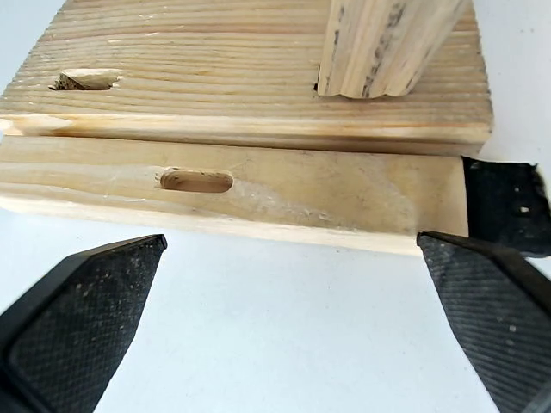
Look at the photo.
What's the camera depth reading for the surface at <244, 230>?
About 11.1 centimetres.

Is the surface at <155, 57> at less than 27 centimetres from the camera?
Yes.

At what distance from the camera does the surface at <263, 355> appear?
About 10.9 centimetres.

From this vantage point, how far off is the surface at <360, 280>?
About 11.4 centimetres.

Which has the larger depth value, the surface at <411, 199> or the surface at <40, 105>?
The surface at <40, 105>.

